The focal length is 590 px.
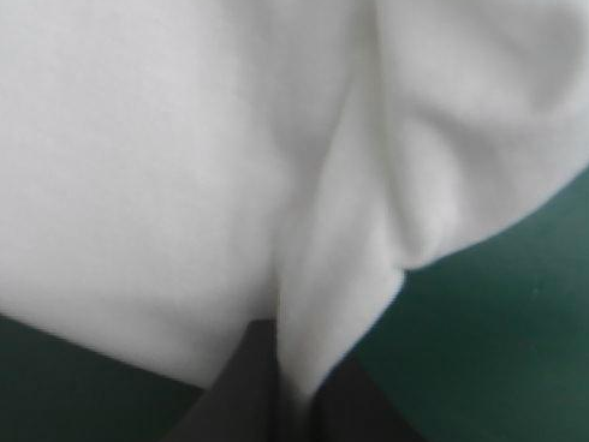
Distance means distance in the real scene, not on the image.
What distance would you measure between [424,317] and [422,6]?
0.188 feet

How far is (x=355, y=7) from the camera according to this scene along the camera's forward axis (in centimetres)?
10.1

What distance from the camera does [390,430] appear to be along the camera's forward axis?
3.18 inches

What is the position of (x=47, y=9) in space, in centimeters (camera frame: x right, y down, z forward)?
(-4.5, -3.8, 10.7)

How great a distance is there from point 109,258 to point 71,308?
0.01 meters

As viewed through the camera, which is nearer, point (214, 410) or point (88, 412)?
point (214, 410)

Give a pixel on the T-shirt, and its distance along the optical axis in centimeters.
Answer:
(144, 129), 11.0 centimeters

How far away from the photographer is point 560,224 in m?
0.11

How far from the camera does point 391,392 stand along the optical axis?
0.393 feet

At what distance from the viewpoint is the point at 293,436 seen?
111mm

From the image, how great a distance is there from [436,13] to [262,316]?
6.3 cm

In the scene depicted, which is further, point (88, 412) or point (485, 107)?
point (88, 412)

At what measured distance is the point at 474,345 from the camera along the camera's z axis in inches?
4.60

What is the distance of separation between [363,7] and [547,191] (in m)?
0.04

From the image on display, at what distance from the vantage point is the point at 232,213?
11.2 centimetres

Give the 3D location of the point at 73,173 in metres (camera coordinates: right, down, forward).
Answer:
(-0.042, -0.009, 0.112)

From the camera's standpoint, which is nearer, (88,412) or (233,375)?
(233,375)

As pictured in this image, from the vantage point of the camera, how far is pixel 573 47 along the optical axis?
9.3 cm
